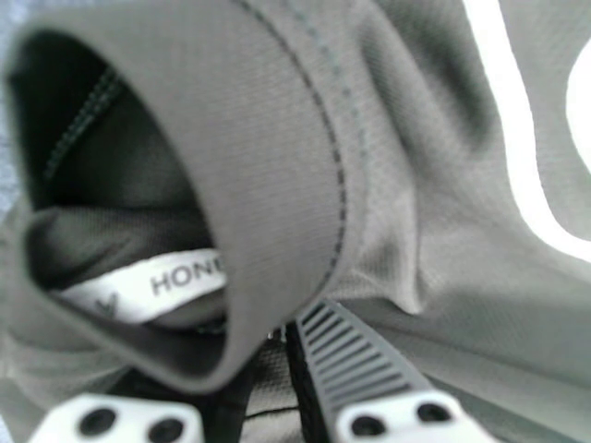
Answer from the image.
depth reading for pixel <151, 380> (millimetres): 83
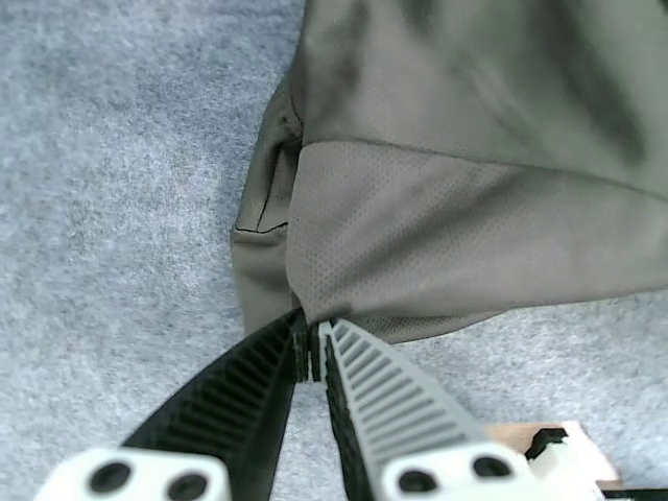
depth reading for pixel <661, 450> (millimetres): 266
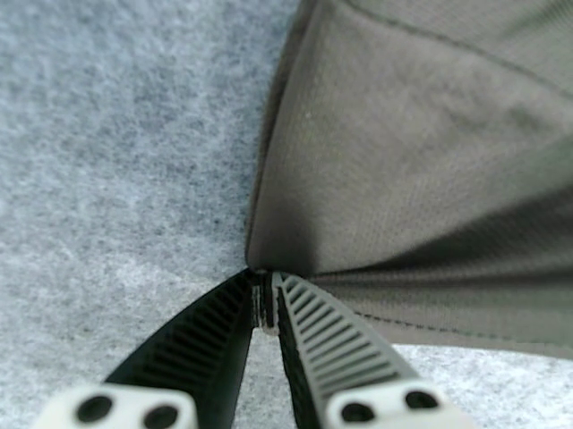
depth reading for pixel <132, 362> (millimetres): 84
